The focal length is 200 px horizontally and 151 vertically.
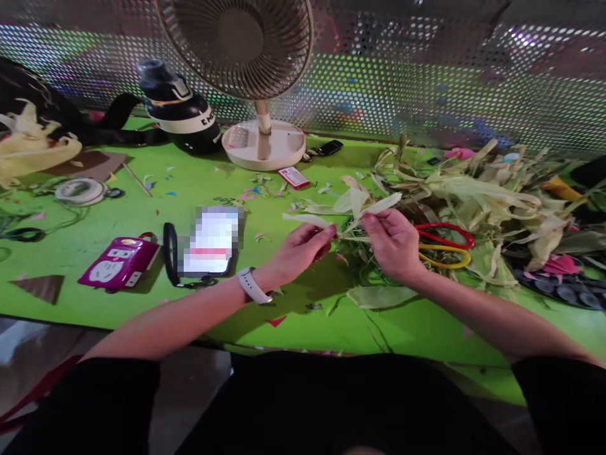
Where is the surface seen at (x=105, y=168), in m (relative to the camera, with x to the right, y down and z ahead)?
(-0.428, -0.169, 0.436)

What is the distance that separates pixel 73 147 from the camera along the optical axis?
1.371 feet

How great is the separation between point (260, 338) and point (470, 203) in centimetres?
43.3

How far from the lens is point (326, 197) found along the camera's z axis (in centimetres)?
41.4

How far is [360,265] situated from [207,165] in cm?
43.4

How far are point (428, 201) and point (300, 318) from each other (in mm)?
375

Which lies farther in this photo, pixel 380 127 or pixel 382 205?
pixel 380 127

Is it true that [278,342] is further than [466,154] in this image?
No

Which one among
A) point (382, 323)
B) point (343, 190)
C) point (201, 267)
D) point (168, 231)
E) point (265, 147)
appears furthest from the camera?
point (265, 147)

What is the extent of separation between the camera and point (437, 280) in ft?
0.783

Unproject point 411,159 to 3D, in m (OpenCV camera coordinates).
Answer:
(0.253, -0.211, 0.458)

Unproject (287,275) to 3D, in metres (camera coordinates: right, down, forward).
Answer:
(-0.020, 0.080, 0.249)

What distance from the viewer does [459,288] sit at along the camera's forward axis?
23.8 cm

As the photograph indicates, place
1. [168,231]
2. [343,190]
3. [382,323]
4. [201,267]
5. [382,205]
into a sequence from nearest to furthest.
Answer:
[382,205], [382,323], [201,267], [168,231], [343,190]

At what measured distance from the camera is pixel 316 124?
19.72 inches

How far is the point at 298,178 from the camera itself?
1.376ft

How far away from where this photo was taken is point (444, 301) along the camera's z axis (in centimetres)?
24.9

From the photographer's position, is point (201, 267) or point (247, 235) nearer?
point (201, 267)

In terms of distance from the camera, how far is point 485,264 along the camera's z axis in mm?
331

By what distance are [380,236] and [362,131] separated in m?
0.425

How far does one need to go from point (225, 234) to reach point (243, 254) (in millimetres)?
63

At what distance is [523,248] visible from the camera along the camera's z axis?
357 millimetres

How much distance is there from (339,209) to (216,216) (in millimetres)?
236
